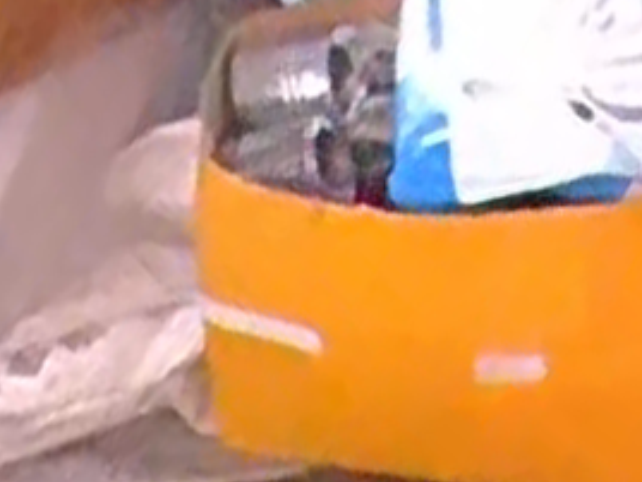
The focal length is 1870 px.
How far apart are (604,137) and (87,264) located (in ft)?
0.814

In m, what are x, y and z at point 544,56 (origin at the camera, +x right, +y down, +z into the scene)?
(0.055, -0.046, 0.463)

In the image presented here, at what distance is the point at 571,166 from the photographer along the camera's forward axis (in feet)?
1.486

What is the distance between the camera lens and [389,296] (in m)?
0.487

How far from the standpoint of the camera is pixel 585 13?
0.479 meters

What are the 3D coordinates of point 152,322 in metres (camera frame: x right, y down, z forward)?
(-0.052, 0.026, 0.595)

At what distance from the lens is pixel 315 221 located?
19.18 inches

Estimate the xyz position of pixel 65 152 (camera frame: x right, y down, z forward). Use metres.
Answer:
(-0.080, -0.028, 0.607)

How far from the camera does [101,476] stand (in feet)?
1.794

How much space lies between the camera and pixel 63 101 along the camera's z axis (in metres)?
0.590

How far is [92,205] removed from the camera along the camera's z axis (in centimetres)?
63.5

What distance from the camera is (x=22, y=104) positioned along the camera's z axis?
22.74 inches

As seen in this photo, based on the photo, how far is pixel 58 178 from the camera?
613 millimetres

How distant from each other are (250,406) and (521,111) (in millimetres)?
135
